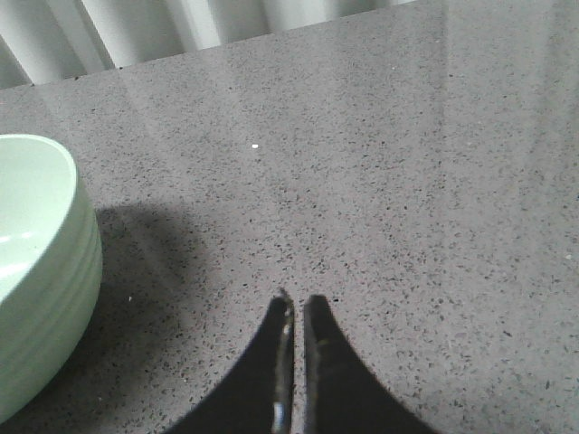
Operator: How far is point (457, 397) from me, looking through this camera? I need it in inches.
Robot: Close to 8.0 in.
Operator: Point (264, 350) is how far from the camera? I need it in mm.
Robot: About 85 mm.
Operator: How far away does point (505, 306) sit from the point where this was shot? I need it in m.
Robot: Somewhere near 0.230 m.
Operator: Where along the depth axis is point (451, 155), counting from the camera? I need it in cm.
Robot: 32.5 cm.
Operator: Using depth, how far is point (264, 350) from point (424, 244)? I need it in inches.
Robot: They're about 8.1 in apart.
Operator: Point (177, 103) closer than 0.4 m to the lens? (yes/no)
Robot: No
